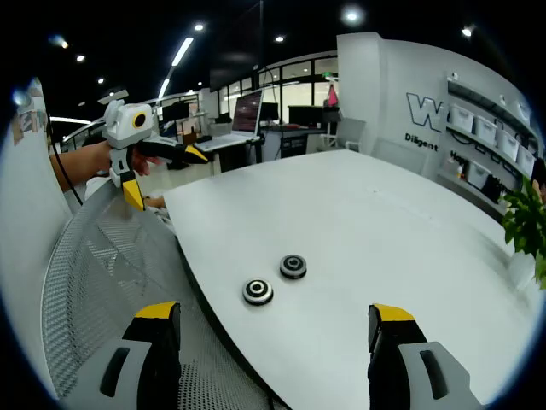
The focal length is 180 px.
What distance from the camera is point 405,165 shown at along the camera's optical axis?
95.7cm

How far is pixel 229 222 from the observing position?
40.1cm

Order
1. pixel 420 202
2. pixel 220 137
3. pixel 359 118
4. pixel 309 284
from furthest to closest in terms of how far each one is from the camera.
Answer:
pixel 359 118
pixel 220 137
pixel 420 202
pixel 309 284

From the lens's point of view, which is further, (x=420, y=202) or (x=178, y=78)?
(x=178, y=78)

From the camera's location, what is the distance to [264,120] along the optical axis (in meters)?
2.386

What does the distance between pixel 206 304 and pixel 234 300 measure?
5.8 cm

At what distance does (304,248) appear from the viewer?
0.331 meters

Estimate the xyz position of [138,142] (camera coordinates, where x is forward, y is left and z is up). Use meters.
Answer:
(0.209, 0.219, 0.118)

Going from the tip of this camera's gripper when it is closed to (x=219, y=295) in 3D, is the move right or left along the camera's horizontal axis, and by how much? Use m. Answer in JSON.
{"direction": "left", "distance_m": 0.087}

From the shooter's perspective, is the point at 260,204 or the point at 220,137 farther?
the point at 220,137

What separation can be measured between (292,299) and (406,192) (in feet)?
2.081

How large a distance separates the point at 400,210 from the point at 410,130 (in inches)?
77.06

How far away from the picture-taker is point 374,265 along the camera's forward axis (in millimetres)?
289

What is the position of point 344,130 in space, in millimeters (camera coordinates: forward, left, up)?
(2127, -937, 1169)

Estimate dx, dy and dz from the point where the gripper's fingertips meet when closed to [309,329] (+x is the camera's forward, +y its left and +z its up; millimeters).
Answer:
(75, -40, -86)

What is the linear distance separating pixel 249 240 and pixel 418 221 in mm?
473

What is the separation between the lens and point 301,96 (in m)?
3.020

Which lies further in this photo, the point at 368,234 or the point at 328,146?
the point at 328,146

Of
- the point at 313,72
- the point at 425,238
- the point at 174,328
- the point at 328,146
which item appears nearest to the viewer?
the point at 174,328

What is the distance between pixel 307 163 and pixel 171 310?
80.0 cm

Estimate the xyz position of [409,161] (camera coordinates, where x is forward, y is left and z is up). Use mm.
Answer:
(927, -908, 367)

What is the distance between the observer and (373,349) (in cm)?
6.5

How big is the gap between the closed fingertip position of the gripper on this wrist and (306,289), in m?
0.146

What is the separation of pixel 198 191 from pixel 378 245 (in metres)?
0.531

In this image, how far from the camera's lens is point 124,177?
0.169 metres

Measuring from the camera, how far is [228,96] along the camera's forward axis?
12.723 ft

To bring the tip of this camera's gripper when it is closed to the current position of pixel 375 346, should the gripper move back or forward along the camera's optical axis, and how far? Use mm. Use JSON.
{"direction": "back", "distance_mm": 62}
